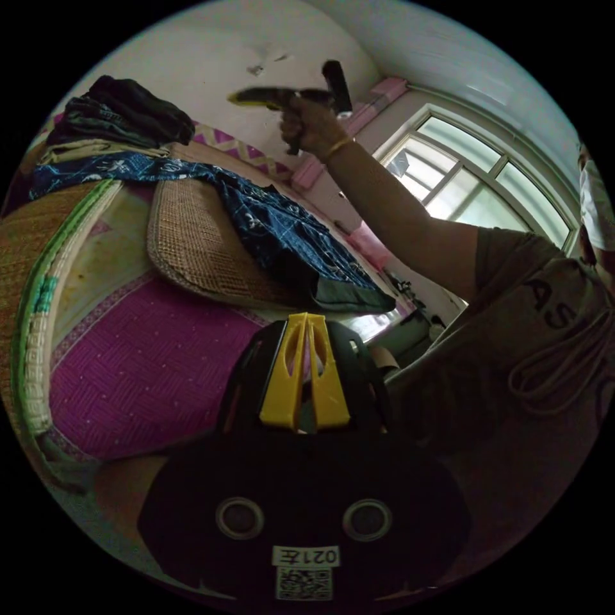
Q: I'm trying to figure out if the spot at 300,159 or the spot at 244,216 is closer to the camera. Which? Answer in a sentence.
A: Measured from the camera, the closer of the spot at 300,159 and the spot at 244,216 is the spot at 244,216.
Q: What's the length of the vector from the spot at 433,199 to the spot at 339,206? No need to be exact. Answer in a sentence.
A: The segment joining the spot at 433,199 and the spot at 339,206 has a length of 1076mm.
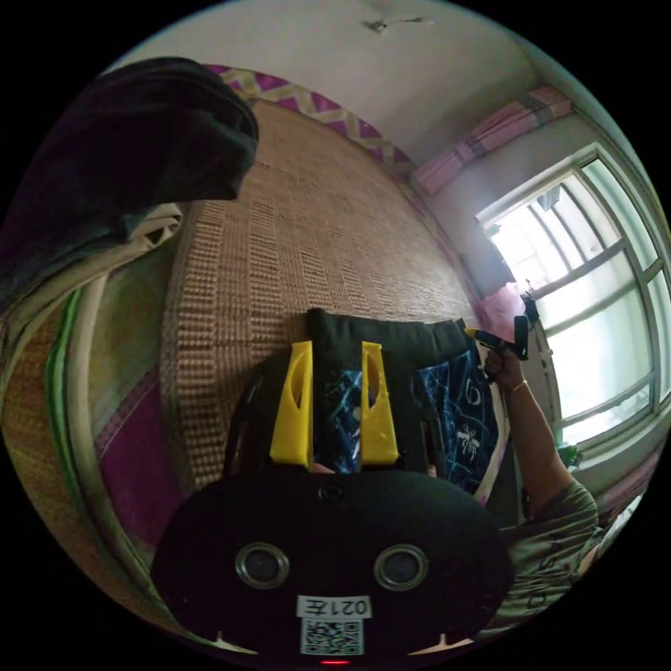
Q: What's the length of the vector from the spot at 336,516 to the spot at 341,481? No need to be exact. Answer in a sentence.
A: The segment joining the spot at 336,516 and the spot at 341,481 has a length of 11mm.
